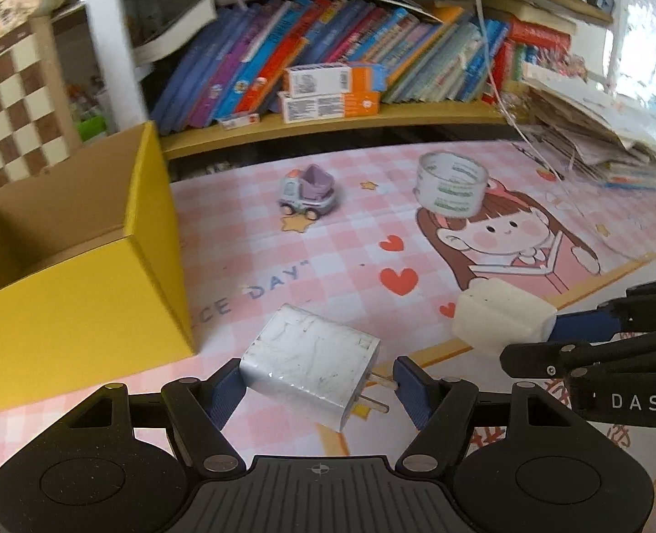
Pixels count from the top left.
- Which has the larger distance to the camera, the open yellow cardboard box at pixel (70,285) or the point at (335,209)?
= point at (335,209)
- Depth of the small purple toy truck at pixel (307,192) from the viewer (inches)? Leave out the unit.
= 13.5
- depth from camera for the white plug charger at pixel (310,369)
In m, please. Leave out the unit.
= 0.131
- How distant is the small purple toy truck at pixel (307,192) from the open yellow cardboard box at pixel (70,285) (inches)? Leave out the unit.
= 9.5
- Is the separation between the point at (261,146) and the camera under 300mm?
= No
